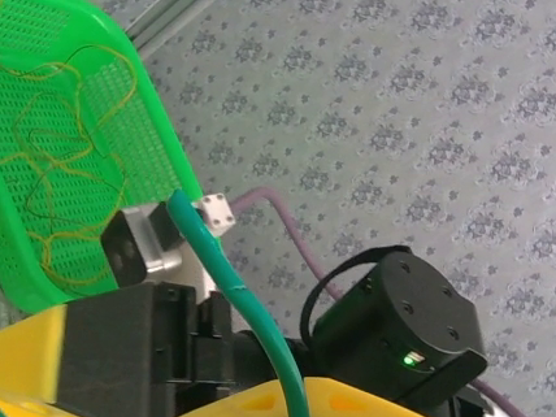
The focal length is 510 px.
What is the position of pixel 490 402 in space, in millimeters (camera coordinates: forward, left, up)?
(318, -136, -124)

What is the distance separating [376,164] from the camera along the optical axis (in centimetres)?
74.9

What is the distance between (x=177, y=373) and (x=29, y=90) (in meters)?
0.53

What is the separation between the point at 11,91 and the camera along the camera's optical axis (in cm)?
59.4

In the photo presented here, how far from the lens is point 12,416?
0.22 meters

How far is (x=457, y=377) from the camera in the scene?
0.776 feet

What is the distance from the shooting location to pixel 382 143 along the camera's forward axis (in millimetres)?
741

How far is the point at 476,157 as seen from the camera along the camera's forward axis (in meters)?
0.69

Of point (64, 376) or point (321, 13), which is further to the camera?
point (321, 13)

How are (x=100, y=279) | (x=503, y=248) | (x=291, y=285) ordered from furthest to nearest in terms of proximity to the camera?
(x=291, y=285) → (x=503, y=248) → (x=100, y=279)

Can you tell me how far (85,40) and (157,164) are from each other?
0.593 feet

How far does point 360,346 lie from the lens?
230 millimetres

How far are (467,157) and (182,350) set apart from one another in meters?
0.58

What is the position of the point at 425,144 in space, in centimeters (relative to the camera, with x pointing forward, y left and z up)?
(71.4, -20.8, 8.9)

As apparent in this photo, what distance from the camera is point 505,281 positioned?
687 mm

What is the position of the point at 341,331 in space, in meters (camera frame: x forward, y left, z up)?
(0.238, -0.030, -0.058)

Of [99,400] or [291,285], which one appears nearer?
[99,400]

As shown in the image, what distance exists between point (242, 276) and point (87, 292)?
353 millimetres

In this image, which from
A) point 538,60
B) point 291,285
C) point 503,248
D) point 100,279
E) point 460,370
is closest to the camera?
point 460,370

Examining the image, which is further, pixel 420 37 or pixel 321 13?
pixel 321 13

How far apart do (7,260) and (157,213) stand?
10.23 inches

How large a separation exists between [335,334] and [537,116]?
21.27 inches

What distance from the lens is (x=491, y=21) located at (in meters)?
0.66
